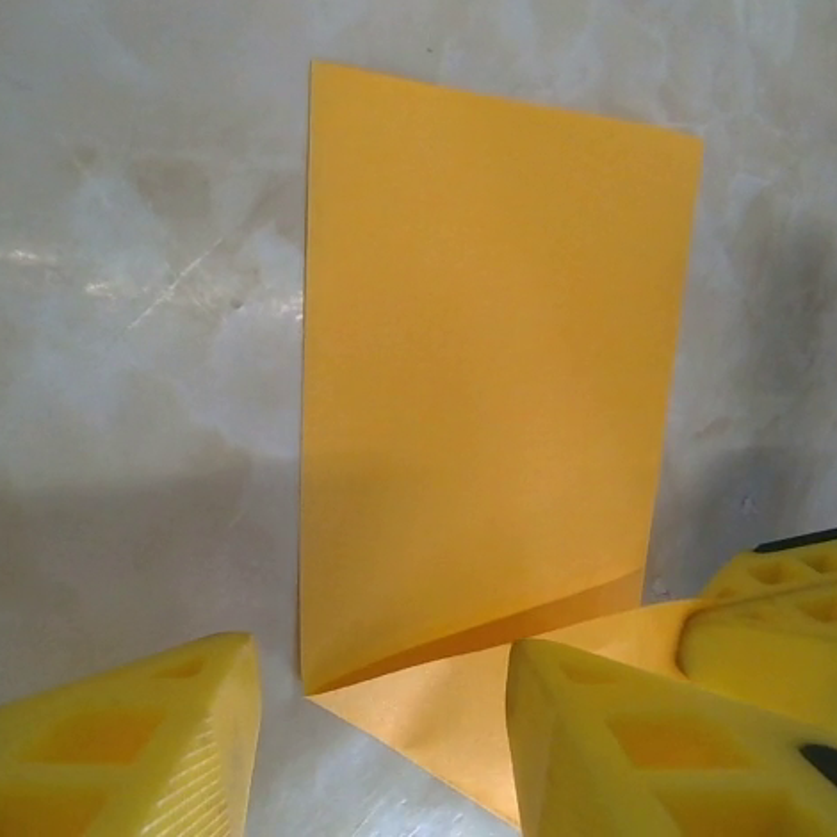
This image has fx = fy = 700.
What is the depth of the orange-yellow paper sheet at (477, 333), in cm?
13.4
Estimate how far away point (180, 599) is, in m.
0.10
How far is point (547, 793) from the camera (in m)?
0.07
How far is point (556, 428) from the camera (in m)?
0.15
